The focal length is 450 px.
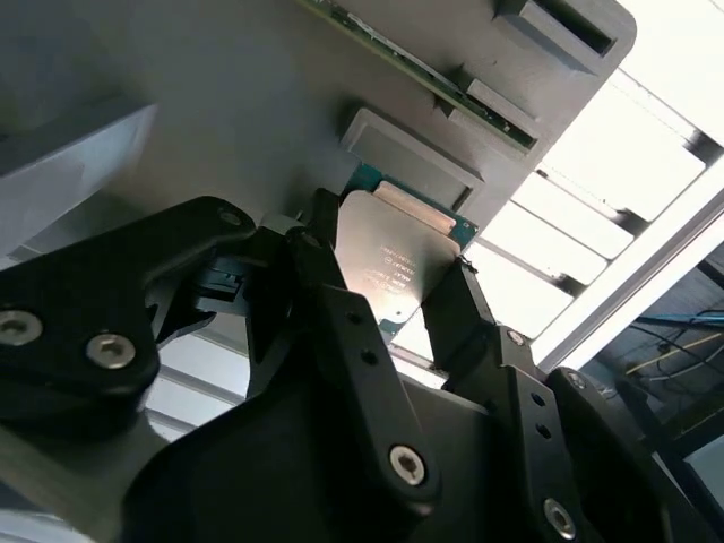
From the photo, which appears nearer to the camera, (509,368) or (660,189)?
(509,368)

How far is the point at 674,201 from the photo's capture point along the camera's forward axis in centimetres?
19.7

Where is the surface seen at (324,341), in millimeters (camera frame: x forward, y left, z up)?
(80, 7, -13)

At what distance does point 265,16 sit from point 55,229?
132mm

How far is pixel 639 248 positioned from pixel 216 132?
0.196 m

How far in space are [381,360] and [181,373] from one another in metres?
0.208

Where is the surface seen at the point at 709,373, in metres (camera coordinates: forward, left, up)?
(1.345, -1.062, -0.318)

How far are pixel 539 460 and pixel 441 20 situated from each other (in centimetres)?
14.4

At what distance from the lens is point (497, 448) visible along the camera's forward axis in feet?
0.270

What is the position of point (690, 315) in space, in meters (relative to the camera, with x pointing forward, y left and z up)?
(1.236, -0.923, -0.128)

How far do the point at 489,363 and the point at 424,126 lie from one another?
102 mm

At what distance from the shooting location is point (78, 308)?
66 mm

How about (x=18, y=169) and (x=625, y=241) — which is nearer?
(x=18, y=169)

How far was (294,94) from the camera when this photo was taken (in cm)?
16.8

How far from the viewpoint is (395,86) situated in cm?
16.6

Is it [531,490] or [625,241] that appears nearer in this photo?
[531,490]

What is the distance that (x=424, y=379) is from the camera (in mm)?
255

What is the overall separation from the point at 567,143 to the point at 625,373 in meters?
1.392

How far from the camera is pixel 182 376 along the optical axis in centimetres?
25.5

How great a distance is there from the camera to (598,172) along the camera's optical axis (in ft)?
0.625

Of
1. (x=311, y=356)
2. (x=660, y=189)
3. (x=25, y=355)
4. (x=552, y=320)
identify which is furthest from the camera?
(x=552, y=320)

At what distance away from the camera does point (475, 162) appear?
0.179m

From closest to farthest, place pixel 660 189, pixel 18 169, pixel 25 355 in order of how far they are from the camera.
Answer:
pixel 25 355 → pixel 18 169 → pixel 660 189
